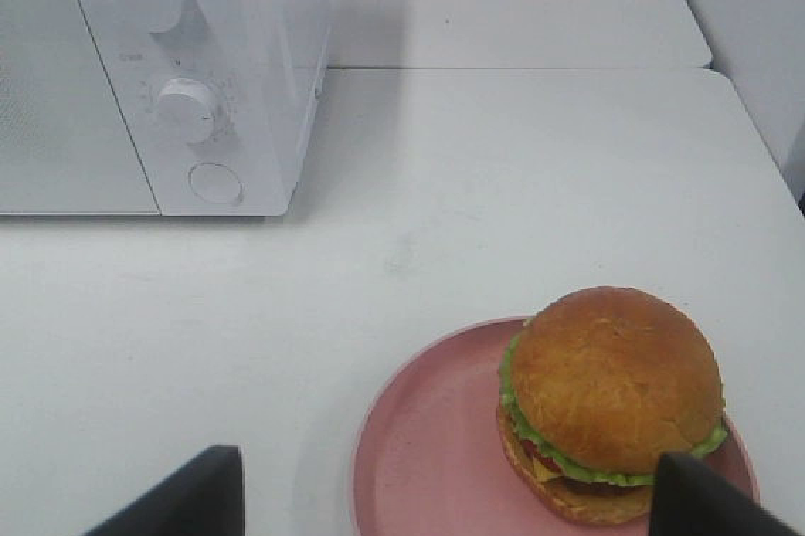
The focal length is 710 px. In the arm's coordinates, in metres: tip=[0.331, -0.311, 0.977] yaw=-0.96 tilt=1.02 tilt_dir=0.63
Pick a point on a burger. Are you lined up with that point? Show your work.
Burger: at (612, 402)
Going straight down, the gripper lands: below the image
Error right in the image ≈ 0.073 m
Error up in the image ≈ 0.114 m
Image right, in the arm's axes = (cos(yaw), sin(yaw)) = (cos(-0.96), sin(-0.96)) = (0.574, -0.819)
Image up, in the arm's axes = (-sin(yaw), cos(yaw)) = (0.819, 0.574)
Move = error right × image right + error up × image up = 0.073 × (0.574, -0.819) + 0.114 × (0.819, 0.574) = (0.135, 0.006) m
Goal = tip + move = (0.331, -0.311) + (0.135, 0.006) = (0.466, -0.305) m
Length of the move = √(0.135² + 0.006²) = 0.135 m
Lined up (within 0.02 m)? 0.135 ≥ 0.02, so no
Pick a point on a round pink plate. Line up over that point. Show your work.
Round pink plate: at (440, 523)
Going straight down, the gripper lands: below the image
Error right in the image ≈ -0.009 m
Error up in the image ≈ 0.090 m
Image right, in the arm's axes = (cos(yaw), sin(yaw)) = (cos(-0.96), sin(-0.96)) = (0.574, -0.819)
Image up, in the arm's axes = (-sin(yaw), cos(yaw)) = (0.819, 0.574)
Move = error right × image right + error up × image up = -0.009 × (0.574, -0.819) + 0.090 × (0.819, 0.574) = (0.069, 0.059) m
Goal = tip + move = (0.331, -0.311) + (0.069, 0.059) = (0.400, -0.252) m
Length of the move = √(0.069² + 0.059²) = 0.091 m
Lined up already (within 0.02 m)? 0.091 ≥ 0.02, so no
